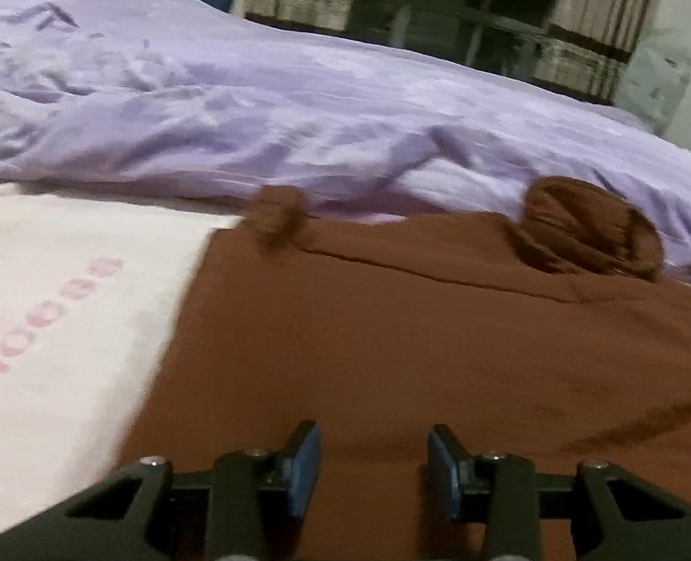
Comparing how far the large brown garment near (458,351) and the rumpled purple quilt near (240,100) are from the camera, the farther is the rumpled purple quilt.
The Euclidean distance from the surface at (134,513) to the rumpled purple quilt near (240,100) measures 0.45 meters.
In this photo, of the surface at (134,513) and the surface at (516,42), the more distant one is the surface at (516,42).
